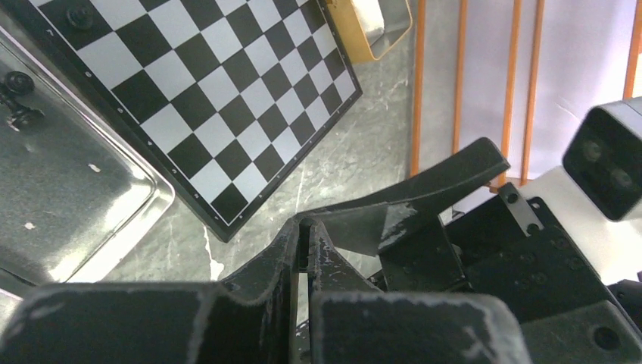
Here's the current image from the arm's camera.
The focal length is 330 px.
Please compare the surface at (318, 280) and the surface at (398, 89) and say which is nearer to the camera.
The surface at (318, 280)
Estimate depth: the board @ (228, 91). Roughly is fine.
321 mm
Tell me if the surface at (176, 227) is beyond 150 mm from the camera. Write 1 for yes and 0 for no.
1
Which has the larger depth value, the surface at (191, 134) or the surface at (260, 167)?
The surface at (260, 167)
